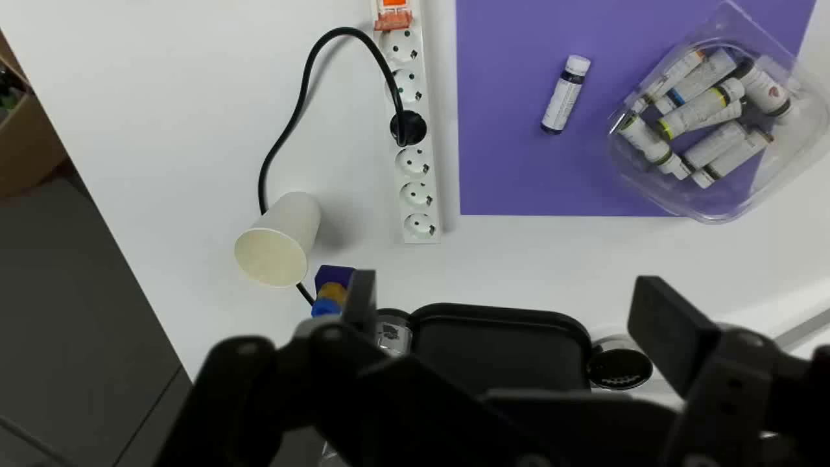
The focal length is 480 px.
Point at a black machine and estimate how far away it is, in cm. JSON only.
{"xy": [499, 344], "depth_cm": 66.5}
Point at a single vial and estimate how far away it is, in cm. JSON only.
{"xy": [563, 98], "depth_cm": 48.5}
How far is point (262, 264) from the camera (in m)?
0.563
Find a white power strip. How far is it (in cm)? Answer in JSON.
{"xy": [415, 175], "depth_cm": 54.8}
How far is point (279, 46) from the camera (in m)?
0.514
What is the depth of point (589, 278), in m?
0.644
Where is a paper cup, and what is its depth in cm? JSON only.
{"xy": [279, 240], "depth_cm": 54.2}
